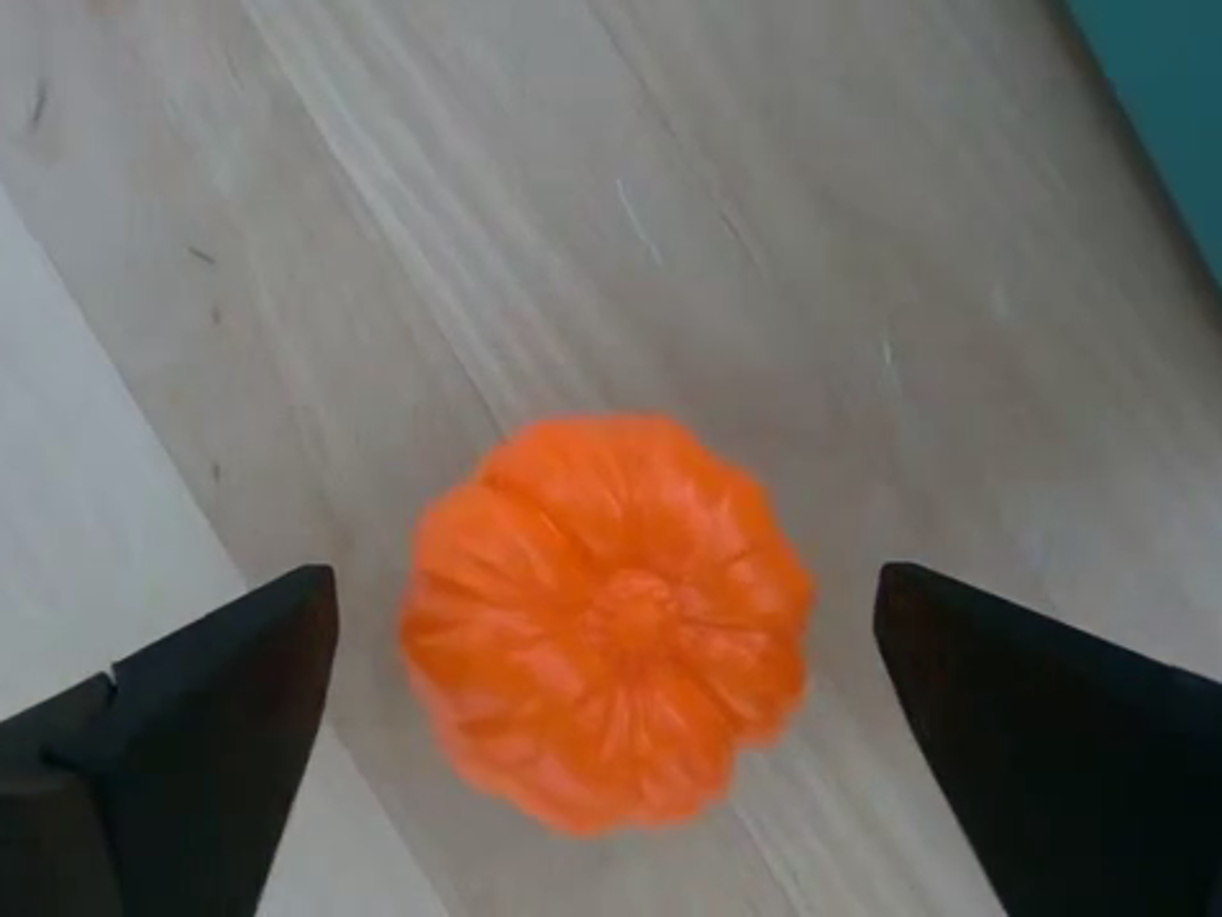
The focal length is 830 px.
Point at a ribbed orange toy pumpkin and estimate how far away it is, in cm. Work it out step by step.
Pixel: (603, 618)
Endpoints: (510, 437), (702, 808)
Size in the image = √((702 − 510)² + (808 − 437)²) = 418 px
Real size ≈ 5.0 cm
Depth = focal length × real size / size in the image = 830 × 5.0 / 418 = 9.9 cm
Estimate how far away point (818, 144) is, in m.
0.13
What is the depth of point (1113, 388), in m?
0.13
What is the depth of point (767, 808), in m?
0.13
